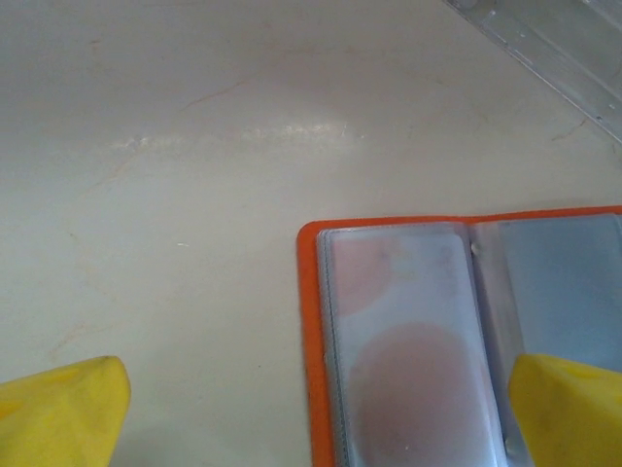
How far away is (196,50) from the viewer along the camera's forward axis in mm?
160

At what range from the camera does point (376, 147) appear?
166 mm

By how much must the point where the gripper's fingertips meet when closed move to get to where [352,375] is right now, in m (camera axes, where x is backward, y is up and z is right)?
(-0.041, -0.015, 0.013)

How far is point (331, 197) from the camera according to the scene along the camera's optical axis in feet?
0.513

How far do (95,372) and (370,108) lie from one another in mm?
143

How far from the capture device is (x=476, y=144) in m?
0.178

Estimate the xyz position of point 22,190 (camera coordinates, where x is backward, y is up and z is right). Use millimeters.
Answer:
(-133, 15, -102)

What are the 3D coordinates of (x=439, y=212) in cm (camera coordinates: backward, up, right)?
(-16.5, 0.9, 5.5)

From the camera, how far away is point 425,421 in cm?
13.3

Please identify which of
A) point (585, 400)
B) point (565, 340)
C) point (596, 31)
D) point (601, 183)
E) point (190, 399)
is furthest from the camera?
point (596, 31)

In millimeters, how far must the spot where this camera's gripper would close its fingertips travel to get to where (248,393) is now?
50

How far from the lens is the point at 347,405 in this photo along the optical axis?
13.2 cm

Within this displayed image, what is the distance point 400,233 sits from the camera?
153mm

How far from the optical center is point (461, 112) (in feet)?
0.592

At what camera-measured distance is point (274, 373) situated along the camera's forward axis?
0.445ft

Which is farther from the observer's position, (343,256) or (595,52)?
(595,52)

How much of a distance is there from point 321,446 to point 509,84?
0.187 m

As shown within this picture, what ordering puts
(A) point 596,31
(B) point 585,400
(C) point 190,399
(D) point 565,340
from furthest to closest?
(A) point 596,31 → (D) point 565,340 → (C) point 190,399 → (B) point 585,400

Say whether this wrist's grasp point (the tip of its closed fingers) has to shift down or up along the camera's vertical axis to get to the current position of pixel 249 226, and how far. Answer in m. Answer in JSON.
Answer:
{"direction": "up", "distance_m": 0.037}

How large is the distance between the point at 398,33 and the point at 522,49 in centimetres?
7.0

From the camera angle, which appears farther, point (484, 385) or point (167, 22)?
point (167, 22)

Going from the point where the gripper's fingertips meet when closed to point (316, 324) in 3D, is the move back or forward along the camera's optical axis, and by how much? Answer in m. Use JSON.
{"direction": "forward", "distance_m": 0.048}

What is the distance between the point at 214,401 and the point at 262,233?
0.202ft

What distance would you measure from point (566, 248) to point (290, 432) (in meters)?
0.135

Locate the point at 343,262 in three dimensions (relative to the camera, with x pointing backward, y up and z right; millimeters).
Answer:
(-148, -11, 12)

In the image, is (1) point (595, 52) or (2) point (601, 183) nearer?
(2) point (601, 183)

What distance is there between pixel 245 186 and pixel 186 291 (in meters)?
0.046
